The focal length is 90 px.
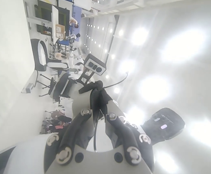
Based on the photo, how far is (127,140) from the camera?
0.067m

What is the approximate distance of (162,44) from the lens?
11.947ft

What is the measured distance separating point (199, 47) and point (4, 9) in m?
4.017

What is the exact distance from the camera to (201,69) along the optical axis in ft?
8.906

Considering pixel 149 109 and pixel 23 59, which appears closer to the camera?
pixel 23 59

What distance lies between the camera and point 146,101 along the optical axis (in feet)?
12.894

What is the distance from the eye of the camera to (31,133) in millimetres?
2305

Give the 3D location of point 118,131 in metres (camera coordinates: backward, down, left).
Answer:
(-0.077, 0.039, -0.011)

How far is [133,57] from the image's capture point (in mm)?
4641

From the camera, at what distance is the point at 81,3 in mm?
5006

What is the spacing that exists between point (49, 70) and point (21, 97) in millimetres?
2059

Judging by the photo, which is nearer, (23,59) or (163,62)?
(23,59)

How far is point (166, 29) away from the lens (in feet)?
11.825

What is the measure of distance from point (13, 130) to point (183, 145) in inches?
171.68

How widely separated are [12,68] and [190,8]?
15.520ft

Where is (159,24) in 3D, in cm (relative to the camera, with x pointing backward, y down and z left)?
(-383.1, -242.3, -207.0)

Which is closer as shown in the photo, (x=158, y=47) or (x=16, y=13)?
(x=16, y=13)
